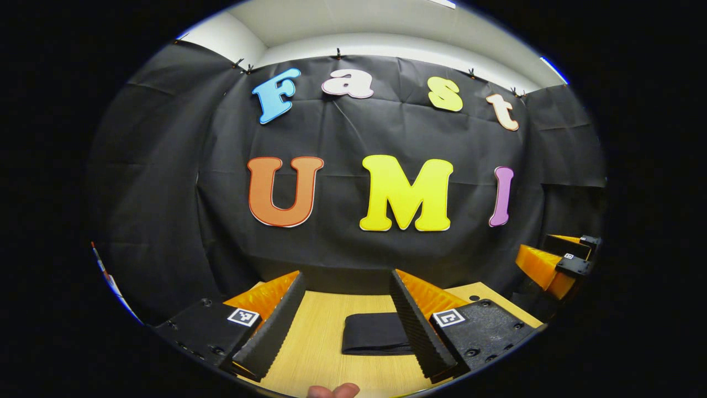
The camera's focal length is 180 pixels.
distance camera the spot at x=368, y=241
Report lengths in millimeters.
Around 587 mm
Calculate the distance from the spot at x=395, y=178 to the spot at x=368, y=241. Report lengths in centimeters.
Around 26.0 cm
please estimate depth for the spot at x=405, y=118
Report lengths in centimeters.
Around 57.2 cm
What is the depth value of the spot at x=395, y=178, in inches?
Around 22.8 in
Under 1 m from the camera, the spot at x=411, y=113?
Yes
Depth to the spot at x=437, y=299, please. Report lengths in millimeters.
Around 86 mm
